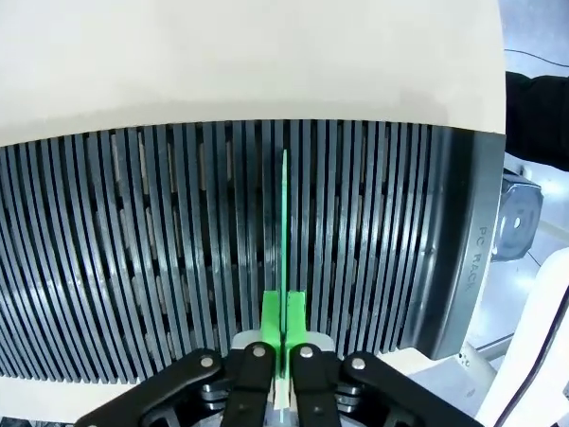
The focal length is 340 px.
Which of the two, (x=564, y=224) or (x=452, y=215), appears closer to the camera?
(x=452, y=215)

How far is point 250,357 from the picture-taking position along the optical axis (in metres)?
0.100

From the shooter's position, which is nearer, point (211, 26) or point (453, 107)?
point (211, 26)

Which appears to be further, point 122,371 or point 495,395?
point 495,395

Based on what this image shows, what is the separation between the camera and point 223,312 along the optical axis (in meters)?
0.208

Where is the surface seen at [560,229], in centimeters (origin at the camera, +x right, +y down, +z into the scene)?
(144.3, 7.5, 133.8)

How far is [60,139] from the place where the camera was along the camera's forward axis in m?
0.158

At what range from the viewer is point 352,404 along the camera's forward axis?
93mm

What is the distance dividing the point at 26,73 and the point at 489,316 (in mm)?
2002

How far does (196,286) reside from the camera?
20.0 cm

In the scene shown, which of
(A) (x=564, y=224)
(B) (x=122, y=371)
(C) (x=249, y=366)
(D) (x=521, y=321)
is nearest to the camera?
(C) (x=249, y=366)

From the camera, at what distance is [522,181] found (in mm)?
901

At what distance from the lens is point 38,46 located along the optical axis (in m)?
0.152

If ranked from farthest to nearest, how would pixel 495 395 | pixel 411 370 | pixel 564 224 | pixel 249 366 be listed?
pixel 564 224 → pixel 495 395 → pixel 411 370 → pixel 249 366

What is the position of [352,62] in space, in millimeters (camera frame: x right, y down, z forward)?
(45, -98, 203)

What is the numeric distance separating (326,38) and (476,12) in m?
0.140

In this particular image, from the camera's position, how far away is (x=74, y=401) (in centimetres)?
22.9

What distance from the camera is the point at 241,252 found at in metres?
0.199

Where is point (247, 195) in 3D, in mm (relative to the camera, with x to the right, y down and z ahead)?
(-21, -10, 190)

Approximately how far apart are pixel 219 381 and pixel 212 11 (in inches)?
7.55

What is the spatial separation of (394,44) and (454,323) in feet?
0.689

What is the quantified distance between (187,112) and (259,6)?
0.080 meters

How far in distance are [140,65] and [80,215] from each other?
0.095 meters
